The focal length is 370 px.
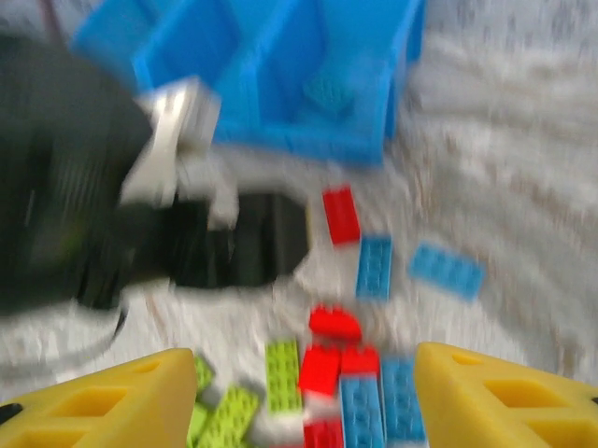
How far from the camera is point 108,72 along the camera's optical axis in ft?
0.427

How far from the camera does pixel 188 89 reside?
0.727 feet

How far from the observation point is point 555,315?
1.043 feet

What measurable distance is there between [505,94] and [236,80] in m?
0.368

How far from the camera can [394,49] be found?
35.3 cm

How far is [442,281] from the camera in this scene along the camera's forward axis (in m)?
0.335

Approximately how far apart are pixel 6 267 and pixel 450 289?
1.055ft

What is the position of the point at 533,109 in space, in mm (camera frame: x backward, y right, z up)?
(-420, 272, 134)

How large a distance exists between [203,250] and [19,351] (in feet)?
1.215

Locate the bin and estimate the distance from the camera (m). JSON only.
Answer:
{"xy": [280, 75], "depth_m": 0.433}

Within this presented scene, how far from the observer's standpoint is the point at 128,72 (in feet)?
1.929

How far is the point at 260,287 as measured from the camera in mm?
211

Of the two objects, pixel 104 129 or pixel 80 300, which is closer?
pixel 104 129

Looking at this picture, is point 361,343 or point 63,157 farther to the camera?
point 361,343

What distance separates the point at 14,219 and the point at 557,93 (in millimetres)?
522

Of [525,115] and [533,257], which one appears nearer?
[533,257]

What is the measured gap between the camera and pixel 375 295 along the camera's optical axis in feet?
1.109

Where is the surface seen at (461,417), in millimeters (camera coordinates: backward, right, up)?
(-68, 30, -36)
